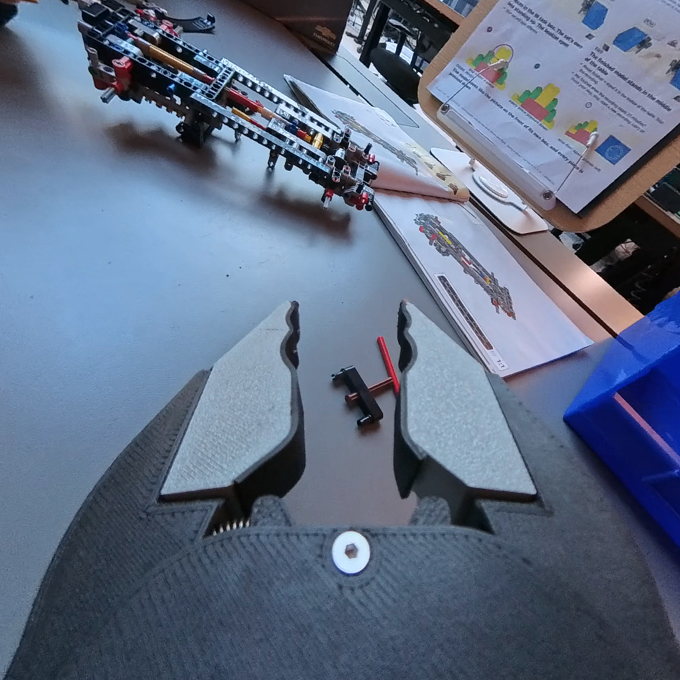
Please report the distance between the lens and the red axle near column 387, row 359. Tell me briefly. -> Roughly 22.3 cm.
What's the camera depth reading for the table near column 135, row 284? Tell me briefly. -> Maybe 18.5 cm.
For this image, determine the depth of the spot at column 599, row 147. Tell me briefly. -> It's roughly 38.9 cm from the lens.
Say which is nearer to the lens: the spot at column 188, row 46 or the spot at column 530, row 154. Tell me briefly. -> The closer one is the spot at column 188, row 46.
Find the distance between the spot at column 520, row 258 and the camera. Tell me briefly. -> Roughly 43.8 cm from the viewpoint.
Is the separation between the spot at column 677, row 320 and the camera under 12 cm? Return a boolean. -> False
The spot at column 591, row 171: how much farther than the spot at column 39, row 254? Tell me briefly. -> I'd say 22.0 cm.
